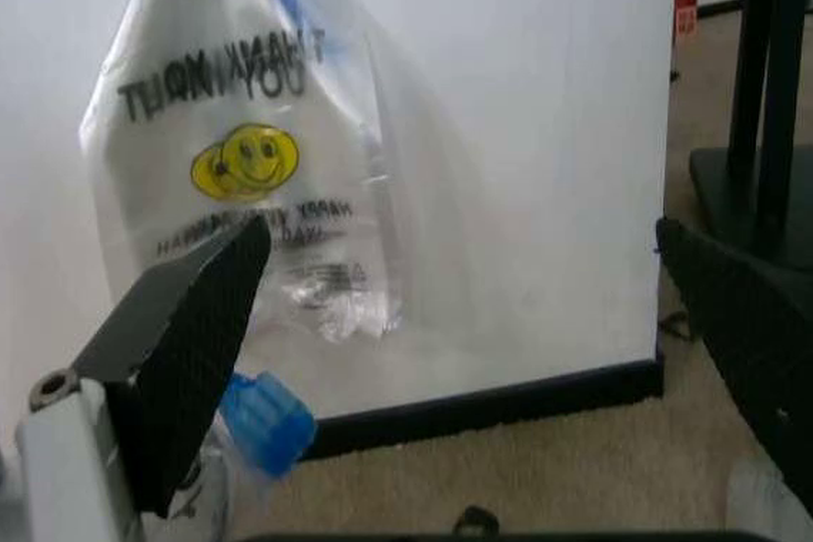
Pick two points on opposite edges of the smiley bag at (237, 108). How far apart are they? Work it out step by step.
Actual size ≈ 29.0 cm
Edge pixels: (83, 121), (376, 98)
Size in the image = √((376 - 83)² + (121 - 98)²) = 294 px
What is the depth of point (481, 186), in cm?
57.4
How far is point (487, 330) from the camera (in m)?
0.64
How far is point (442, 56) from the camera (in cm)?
52.7
